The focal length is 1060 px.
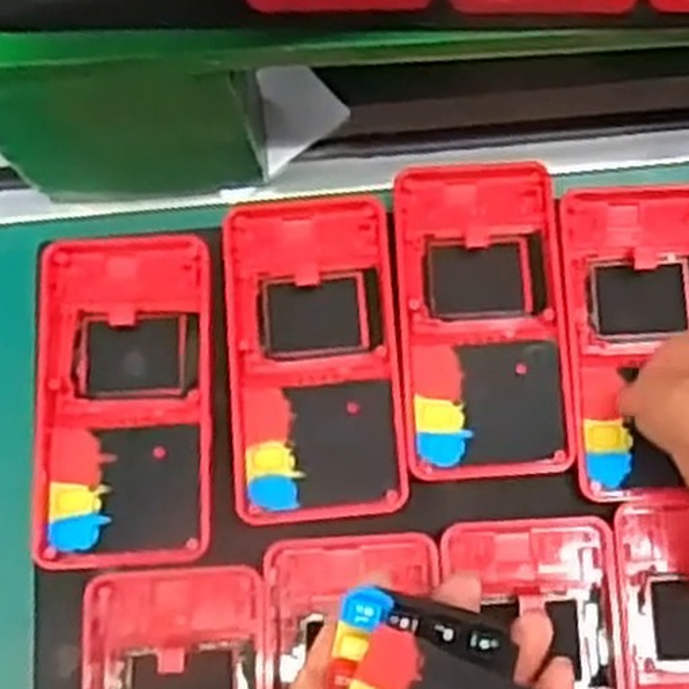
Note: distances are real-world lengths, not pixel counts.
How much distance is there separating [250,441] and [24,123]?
0.446 ft

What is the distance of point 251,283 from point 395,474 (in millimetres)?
95

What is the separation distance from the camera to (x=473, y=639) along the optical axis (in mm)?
319

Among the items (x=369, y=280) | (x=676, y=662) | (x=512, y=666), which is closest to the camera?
(x=512, y=666)

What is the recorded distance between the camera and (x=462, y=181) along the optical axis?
0.422 metres

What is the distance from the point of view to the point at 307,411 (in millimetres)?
398

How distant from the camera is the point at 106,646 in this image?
1.259ft

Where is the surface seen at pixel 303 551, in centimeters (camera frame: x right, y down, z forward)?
(-1.4, 7.4, 37.9)

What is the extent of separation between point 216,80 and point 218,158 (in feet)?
0.174

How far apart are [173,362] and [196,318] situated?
0.020 meters

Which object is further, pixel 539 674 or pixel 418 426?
pixel 418 426

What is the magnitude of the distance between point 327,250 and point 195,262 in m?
0.050

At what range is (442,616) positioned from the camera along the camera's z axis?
1.068 ft

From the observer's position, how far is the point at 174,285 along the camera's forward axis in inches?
16.43

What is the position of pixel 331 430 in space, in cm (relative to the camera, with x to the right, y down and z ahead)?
(-0.4, 3.2, 39.5)

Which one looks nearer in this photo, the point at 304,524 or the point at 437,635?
the point at 437,635

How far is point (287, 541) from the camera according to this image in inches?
15.00

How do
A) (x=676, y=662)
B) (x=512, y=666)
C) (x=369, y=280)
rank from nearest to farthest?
1. (x=512, y=666)
2. (x=676, y=662)
3. (x=369, y=280)

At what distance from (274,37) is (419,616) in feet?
0.619

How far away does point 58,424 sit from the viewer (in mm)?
407

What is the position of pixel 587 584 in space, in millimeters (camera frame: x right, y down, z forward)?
(87, 86, 371)

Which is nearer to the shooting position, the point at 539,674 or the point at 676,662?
the point at 539,674

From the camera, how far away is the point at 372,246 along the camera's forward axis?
0.410 meters
